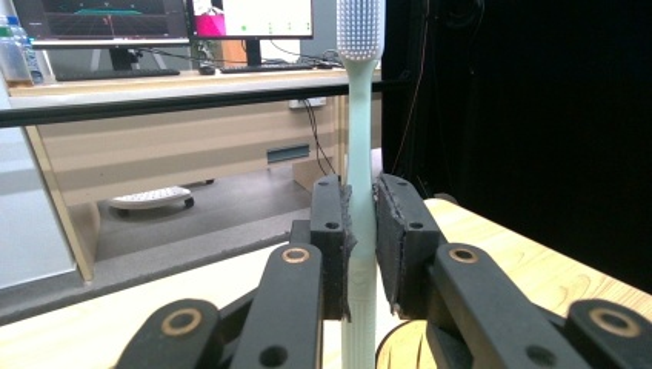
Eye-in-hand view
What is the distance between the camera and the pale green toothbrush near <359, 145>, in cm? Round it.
10 cm

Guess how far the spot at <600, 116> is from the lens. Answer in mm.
955 mm

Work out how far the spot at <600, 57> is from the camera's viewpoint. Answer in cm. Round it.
93 cm

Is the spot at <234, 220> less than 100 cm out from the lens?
no

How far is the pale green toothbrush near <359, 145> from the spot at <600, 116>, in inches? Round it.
46 in

